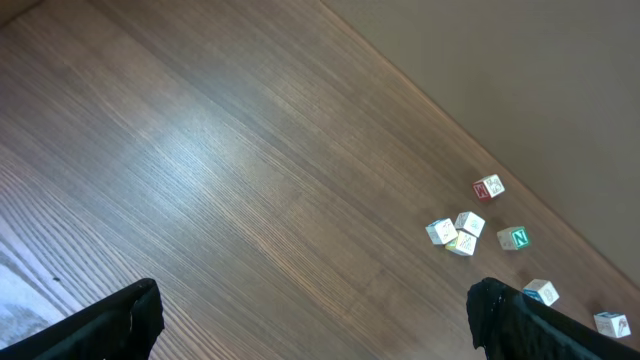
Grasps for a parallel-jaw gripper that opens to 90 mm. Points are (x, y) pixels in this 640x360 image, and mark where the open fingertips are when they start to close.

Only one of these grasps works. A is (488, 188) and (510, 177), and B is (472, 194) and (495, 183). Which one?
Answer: B

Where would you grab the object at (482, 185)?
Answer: [[480, 173], [492, 202]]

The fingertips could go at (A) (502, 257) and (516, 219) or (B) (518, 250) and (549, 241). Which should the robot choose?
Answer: A

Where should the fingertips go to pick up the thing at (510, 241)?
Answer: [[508, 214], [510, 263]]

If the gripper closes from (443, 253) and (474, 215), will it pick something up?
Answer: Yes

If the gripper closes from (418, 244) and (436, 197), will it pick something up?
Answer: No

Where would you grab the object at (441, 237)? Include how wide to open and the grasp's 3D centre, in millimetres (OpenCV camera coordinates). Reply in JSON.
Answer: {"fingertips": [[447, 256], [463, 209]], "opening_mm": 84, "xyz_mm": [215, 82, 519]}

